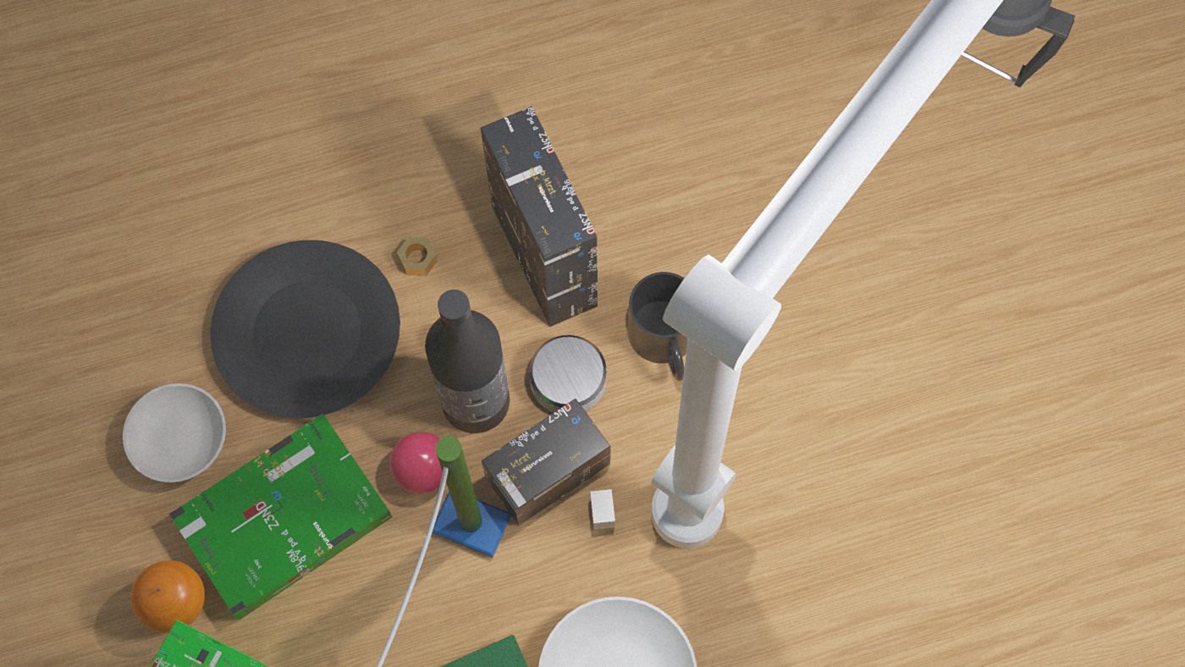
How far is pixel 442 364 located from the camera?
1.67 metres

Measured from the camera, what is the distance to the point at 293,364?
6.171 ft

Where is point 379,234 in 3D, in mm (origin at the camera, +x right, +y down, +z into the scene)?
(-244, -113, 1938)

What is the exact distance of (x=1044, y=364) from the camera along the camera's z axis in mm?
1881

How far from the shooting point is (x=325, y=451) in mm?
1820

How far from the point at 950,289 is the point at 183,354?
0.87 meters

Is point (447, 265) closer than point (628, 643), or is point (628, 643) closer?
point (628, 643)

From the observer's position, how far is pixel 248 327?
74.56 inches

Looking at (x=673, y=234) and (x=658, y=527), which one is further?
(x=673, y=234)

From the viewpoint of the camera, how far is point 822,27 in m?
2.03

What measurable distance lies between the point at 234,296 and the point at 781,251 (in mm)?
867

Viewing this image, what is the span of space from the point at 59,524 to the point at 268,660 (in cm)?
27.7

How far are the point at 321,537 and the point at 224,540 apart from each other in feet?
0.34

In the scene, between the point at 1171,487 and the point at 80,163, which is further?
the point at 80,163

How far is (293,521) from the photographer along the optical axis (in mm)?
1794

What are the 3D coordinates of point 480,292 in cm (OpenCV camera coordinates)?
(-12.7, -4.7, 191.3)

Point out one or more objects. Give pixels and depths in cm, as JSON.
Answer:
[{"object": "can", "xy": [568, 372], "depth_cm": 184.3}, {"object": "block", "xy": [603, 509], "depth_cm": 179.5}]

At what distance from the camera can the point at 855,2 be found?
2.04 metres
